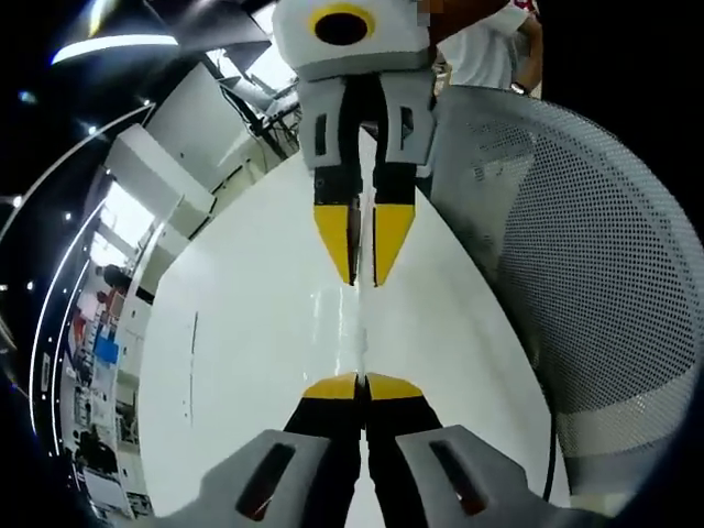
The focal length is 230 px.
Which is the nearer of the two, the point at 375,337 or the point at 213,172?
the point at 375,337

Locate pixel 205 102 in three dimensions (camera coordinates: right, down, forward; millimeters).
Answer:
(-2750, -2890, 2699)

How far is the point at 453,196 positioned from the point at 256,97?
88.4 cm

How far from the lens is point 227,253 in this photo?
1.836 ft

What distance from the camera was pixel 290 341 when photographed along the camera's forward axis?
0.305 m

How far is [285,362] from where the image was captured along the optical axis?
0.291 m

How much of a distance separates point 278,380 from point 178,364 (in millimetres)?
399

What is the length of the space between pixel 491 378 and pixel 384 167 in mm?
200

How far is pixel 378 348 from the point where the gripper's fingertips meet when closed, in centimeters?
12.9

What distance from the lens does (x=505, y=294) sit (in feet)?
0.741

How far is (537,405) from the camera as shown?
0.445ft

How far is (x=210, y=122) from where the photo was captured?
3.007m

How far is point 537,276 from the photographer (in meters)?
0.179

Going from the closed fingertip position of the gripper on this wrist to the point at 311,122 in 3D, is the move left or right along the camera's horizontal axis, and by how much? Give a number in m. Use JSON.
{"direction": "left", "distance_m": 0.027}

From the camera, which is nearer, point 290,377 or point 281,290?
point 290,377

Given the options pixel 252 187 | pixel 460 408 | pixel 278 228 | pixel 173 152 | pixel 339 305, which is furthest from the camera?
pixel 173 152

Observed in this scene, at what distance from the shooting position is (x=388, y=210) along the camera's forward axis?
129 millimetres

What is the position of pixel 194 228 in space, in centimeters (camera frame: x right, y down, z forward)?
(-275.4, -61.6, 314.7)

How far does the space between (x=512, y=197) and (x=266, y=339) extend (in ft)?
1.225

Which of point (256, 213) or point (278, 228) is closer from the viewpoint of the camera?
point (278, 228)

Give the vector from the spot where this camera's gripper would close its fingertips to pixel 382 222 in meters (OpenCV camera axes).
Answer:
(0.015, -0.075, 0.007)

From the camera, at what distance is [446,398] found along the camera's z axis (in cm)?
18.4

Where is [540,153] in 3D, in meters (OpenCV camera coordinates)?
(0.157, -0.097, 0.140)

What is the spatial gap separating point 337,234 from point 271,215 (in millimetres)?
455

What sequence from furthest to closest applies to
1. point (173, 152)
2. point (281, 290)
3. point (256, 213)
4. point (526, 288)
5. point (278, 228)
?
point (173, 152) → point (256, 213) → point (278, 228) → point (281, 290) → point (526, 288)

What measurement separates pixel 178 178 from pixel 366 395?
4355 mm

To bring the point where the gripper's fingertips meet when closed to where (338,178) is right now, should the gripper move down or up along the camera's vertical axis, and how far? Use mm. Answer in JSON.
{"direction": "up", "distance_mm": 102}
